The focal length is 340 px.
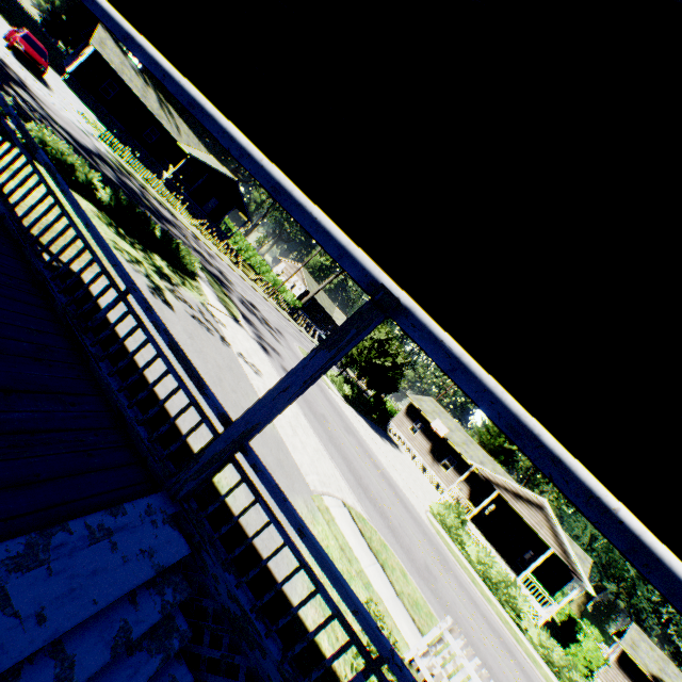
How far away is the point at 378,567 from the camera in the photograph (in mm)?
9281

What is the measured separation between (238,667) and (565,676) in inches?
846

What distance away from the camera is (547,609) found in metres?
25.3

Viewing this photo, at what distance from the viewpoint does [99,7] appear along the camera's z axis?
5855mm

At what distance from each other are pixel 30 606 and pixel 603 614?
4255 inches

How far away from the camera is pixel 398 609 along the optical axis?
331 inches

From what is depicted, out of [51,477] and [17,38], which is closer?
[51,477]

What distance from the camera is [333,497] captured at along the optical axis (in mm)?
10328

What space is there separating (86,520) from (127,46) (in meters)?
6.94

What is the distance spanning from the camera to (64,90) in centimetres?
2919

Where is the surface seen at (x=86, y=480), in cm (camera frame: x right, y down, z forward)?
(-237, 130, 318)

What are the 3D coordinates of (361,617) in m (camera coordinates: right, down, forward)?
(0.19, 2.59, 3.19)

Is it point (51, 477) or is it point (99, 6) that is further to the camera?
point (99, 6)

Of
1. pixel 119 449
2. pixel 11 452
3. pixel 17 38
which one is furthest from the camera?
pixel 17 38

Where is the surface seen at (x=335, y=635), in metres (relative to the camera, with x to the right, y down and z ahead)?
(-0.10, 5.14, 5.95)

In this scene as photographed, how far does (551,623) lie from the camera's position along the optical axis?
105ft

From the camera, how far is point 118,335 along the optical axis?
7.41 metres

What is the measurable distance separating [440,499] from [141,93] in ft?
166

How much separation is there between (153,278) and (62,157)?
5.08 m

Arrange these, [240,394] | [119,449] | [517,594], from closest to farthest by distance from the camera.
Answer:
[119,449] → [240,394] → [517,594]

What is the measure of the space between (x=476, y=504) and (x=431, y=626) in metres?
26.9

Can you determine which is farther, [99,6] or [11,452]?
[99,6]

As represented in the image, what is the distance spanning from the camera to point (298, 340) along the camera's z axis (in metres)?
34.2
